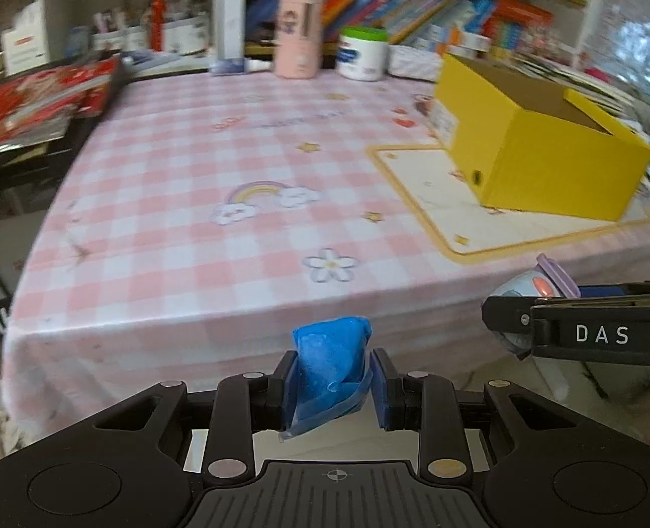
Input: i need the depth for the pink dispenser at <298, 35>
[A] 228.0 cm
[B] 114.4 cm
[C] 57.5 cm
Output: C
Input: Compared to the crumpled blue wrapper at <331, 369>, how much farther from the lens is the spot at pixel <498, 148>?
[A] 8.9 cm
[B] 13.3 cm
[C] 29.5 cm
[D] 19.8 cm
Output: D
Input: Checking: how far is the counter at <177, 183> from the pink dispenser at <298, 35>?
[A] 39.9 cm
[B] 58.2 cm
[C] 84.9 cm
Output: A
Input: Please give distance of the green lid at <364, 32> from the crumpled blue wrapper at <331, 369>.
[A] 8.3 cm
[B] 16.5 cm
[C] 65.2 cm
[D] 32.8 cm
Output: C
Input: Pick the nearer of the spot at pixel <591, 410> and the counter at <177, 183>.
[A] the counter at <177, 183>
[B] the spot at pixel <591, 410>
Output: A
